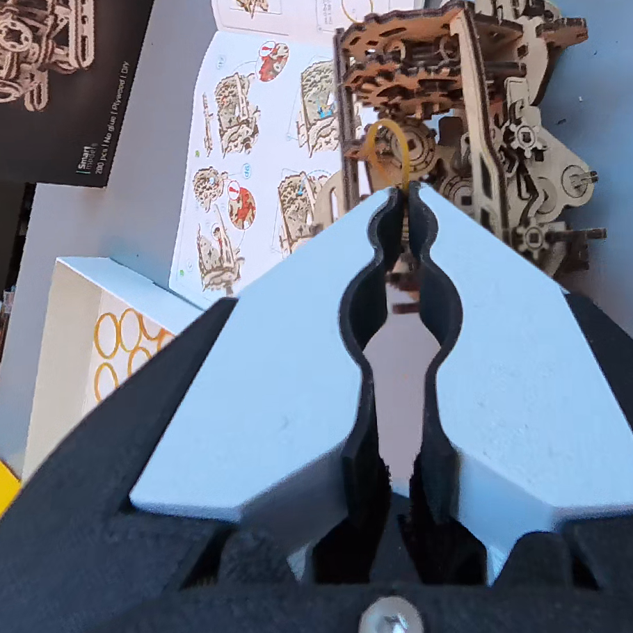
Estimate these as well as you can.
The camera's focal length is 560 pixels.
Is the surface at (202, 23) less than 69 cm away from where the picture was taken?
Yes.
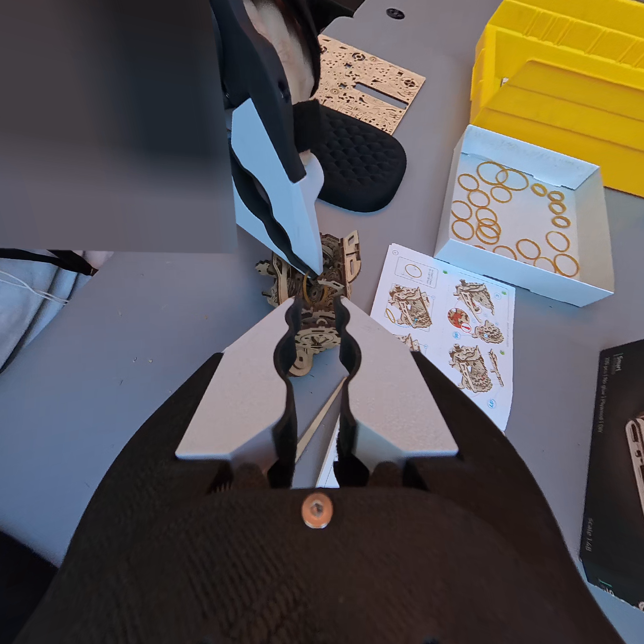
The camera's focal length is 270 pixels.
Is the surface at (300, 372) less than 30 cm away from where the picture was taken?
Yes.
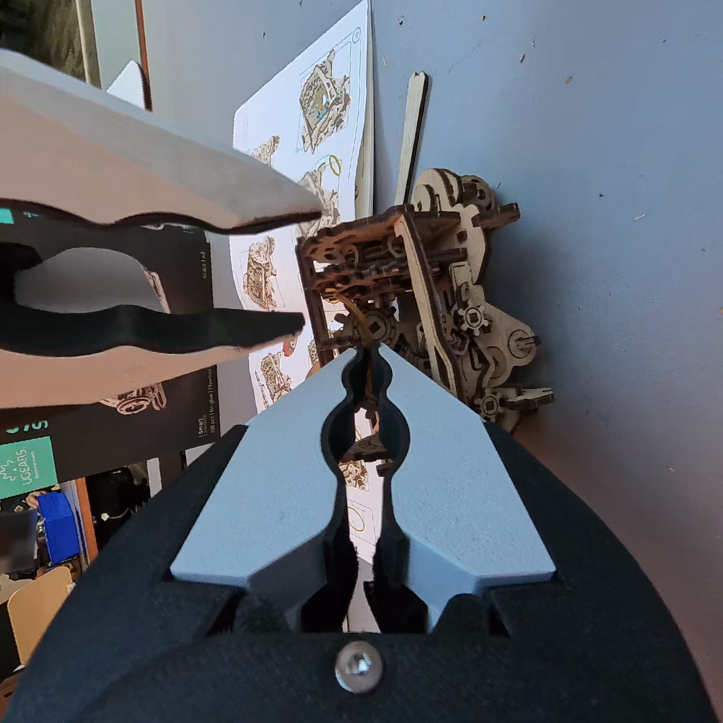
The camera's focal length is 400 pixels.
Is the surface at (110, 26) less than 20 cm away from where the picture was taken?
No.
